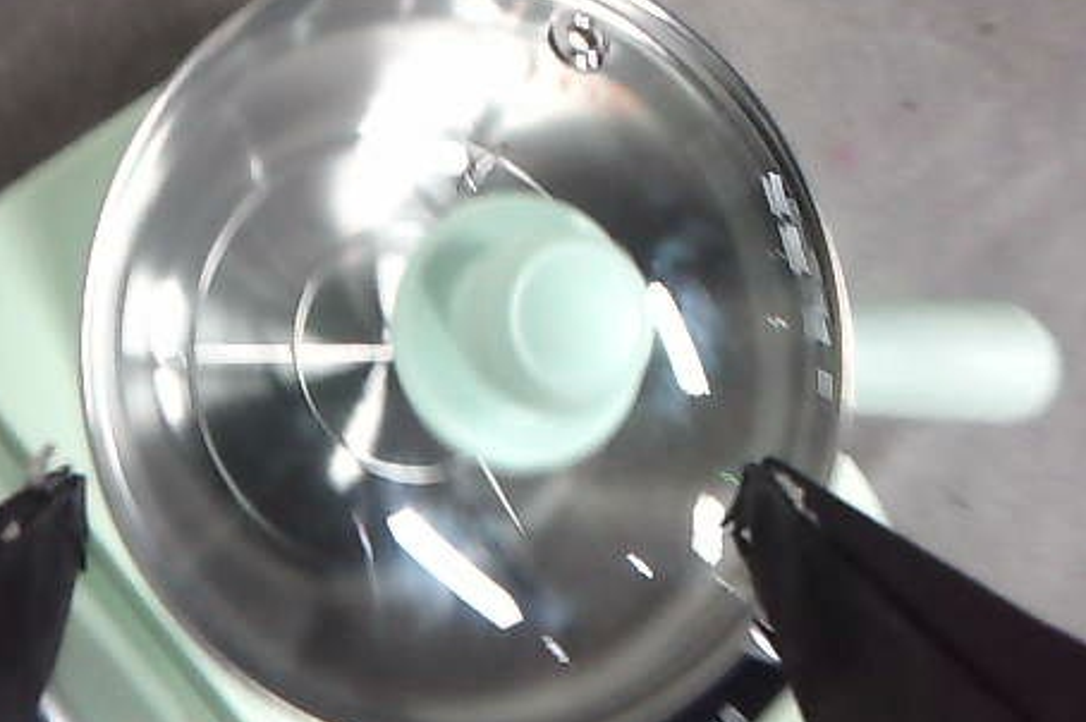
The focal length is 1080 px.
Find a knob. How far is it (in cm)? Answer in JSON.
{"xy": [522, 328], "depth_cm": 17.2}
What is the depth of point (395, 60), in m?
0.23
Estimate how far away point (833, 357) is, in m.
0.23
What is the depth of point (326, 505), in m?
0.23
